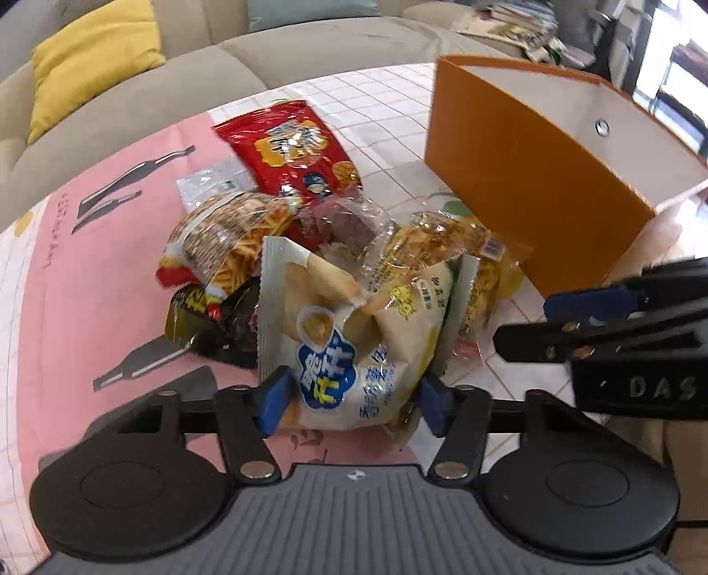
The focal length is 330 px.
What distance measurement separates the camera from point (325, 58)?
1.877 feet

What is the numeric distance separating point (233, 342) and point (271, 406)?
105mm

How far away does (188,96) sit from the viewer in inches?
19.46

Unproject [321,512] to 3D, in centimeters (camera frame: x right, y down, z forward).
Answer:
(-0.6, 3.9, 5.0)

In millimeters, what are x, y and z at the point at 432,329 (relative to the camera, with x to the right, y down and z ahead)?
(35, 16, 149)

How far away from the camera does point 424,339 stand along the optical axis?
5.76 inches

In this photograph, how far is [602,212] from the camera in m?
0.146

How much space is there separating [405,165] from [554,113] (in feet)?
0.762

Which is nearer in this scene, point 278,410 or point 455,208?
point 278,410

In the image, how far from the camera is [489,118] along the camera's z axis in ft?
0.659

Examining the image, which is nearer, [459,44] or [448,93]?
[448,93]

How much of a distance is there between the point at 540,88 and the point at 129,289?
480mm

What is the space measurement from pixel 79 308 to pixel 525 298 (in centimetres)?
38.7

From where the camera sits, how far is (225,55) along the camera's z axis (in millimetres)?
673

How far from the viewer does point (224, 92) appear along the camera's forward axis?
501mm

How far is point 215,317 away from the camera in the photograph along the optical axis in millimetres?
184

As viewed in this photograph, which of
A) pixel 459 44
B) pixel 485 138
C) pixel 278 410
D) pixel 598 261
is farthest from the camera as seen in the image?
pixel 459 44
